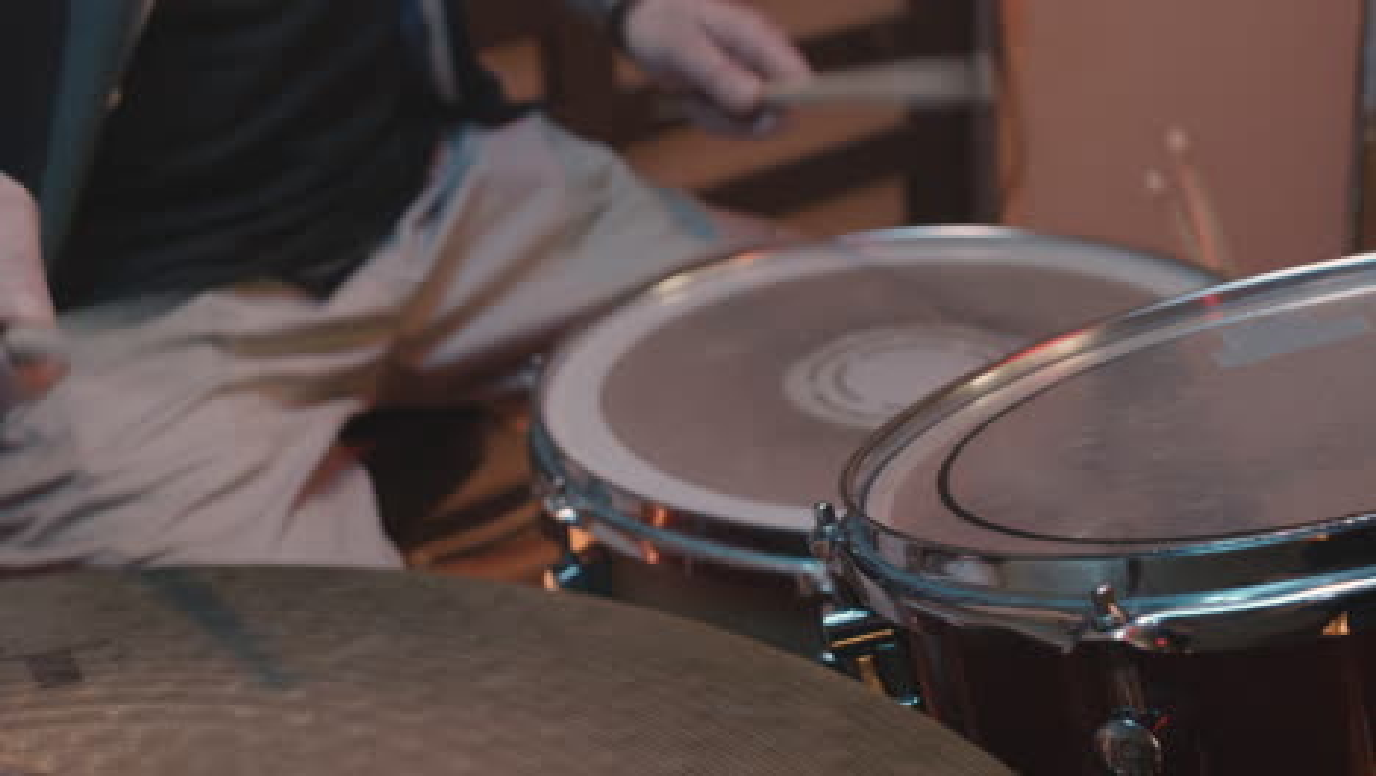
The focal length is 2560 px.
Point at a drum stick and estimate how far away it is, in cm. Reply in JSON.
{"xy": [892, 83], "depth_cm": 151.1}
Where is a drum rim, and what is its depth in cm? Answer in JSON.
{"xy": [707, 524], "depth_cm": 123.6}
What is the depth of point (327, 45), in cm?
155.5
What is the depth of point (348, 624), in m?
1.146
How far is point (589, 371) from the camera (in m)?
1.416
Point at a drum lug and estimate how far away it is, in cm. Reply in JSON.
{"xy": [571, 548], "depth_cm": 131.5}
